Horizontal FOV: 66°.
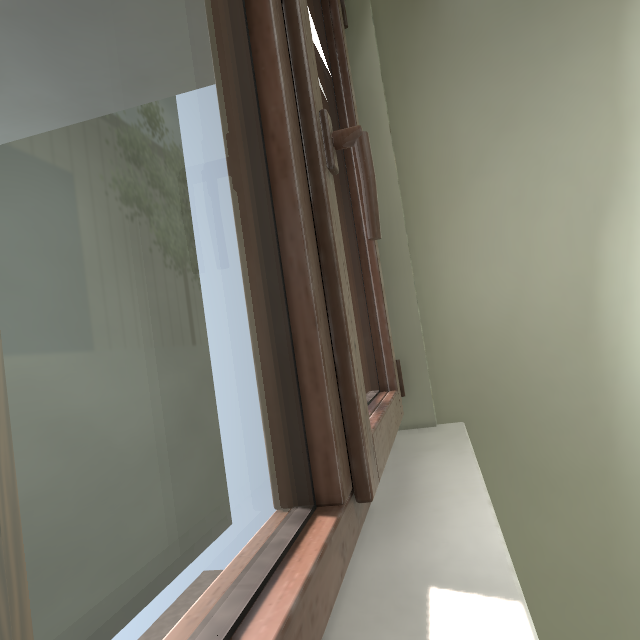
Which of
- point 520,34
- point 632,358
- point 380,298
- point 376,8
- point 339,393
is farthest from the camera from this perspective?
point 376,8

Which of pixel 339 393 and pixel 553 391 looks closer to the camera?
pixel 339 393

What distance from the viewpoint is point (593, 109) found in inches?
43.76

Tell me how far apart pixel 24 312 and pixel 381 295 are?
1921 mm

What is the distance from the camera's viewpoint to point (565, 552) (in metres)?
1.102

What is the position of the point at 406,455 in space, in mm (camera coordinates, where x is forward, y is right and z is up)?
(855, 151, -236)

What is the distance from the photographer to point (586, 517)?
1.094m

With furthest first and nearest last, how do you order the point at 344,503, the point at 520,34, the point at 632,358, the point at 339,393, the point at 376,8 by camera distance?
the point at 376,8, the point at 520,34, the point at 632,358, the point at 339,393, the point at 344,503

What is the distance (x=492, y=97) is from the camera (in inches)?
45.72

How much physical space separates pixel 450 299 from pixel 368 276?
26.6 cm

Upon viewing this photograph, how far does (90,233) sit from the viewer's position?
9.115 ft

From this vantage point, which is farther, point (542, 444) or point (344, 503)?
point (542, 444)

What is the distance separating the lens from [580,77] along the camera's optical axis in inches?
44.06

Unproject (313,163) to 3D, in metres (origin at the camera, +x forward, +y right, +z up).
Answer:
(0.534, -0.007, 0.171)

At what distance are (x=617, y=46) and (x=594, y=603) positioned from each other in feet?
4.085

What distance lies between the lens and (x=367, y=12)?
3.717 ft

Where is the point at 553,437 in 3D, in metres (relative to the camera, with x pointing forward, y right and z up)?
(1.113, 0.530, -0.267)

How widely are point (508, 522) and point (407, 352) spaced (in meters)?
0.463

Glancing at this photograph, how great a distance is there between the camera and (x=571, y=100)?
44.18 inches

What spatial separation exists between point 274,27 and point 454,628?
1.845ft

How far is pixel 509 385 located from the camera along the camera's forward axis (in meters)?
1.137

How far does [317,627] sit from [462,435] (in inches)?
26.34

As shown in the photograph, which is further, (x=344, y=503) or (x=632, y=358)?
(x=632, y=358)
